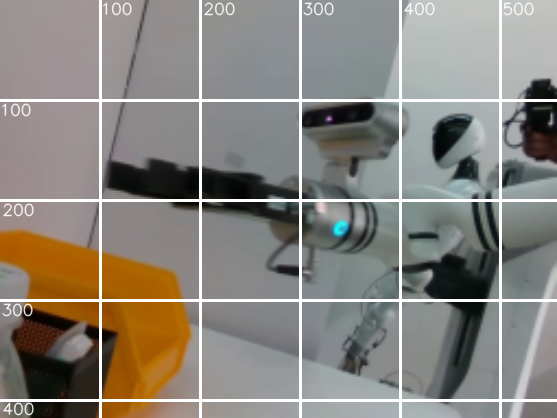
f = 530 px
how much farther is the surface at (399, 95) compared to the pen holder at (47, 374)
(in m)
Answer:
About 2.02 metres
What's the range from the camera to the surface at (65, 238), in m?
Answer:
About 0.79 metres
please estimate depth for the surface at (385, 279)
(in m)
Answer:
About 1.93 metres
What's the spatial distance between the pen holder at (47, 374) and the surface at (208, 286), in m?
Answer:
About 0.55 metres
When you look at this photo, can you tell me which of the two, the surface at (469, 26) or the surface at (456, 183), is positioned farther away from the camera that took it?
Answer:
The surface at (469, 26)
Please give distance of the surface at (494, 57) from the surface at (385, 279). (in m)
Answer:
About 1.10 metres
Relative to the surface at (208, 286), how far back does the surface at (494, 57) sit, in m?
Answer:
About 1.42 metres
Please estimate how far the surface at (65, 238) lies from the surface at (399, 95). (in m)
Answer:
About 1.84 metres
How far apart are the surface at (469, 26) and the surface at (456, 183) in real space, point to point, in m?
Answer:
About 0.78 metres
